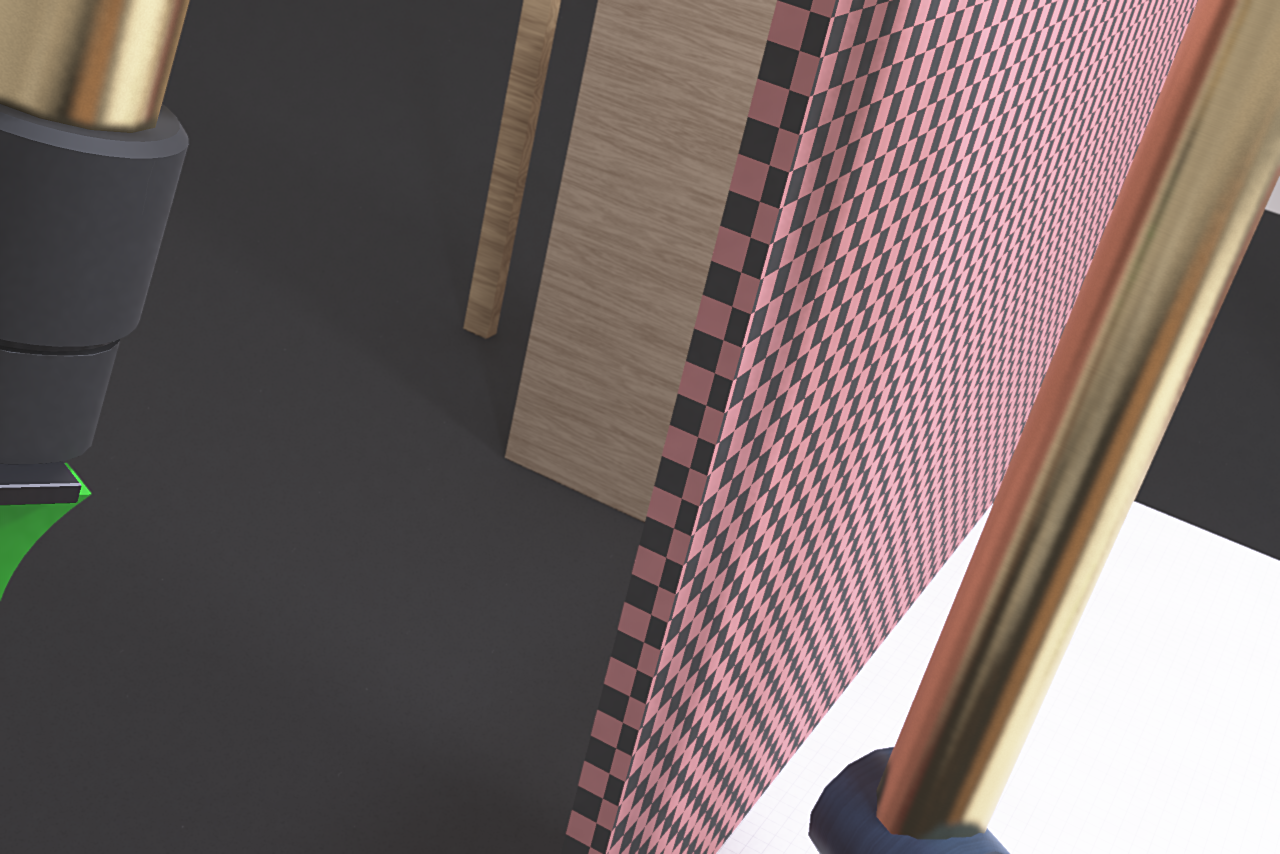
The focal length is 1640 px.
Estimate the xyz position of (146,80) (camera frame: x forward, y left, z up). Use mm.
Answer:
(392, 118, 83)

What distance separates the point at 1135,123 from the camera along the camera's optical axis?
1256 mm

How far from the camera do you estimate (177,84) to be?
12.917 ft

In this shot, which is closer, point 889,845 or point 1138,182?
point 1138,182

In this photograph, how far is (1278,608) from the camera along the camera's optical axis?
1326mm

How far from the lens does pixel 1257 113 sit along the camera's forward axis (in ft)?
1.89

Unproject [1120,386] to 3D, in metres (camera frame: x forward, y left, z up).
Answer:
(0.621, -0.182, 0.015)

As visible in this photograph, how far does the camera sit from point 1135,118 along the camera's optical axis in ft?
4.09

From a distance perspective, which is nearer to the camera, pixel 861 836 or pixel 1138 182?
pixel 1138 182

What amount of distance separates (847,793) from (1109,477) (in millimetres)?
204

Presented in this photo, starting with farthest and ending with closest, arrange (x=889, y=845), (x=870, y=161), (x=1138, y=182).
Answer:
(x=889, y=845) → (x=870, y=161) → (x=1138, y=182)

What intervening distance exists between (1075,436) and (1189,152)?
116mm

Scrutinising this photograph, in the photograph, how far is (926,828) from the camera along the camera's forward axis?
0.71 meters

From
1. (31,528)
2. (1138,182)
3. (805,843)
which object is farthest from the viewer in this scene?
(805,843)

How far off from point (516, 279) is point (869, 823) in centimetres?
265.5

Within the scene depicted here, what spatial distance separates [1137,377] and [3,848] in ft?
4.70

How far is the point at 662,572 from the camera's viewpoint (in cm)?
64.4

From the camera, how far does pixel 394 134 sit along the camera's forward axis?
3957 millimetres

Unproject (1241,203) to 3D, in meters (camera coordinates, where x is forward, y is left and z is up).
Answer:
(0.590, -0.217, 0.081)

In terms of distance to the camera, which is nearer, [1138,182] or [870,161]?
[1138,182]

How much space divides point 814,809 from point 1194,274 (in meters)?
0.31

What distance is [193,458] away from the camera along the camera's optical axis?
2.44 meters

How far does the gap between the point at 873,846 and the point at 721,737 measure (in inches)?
4.51
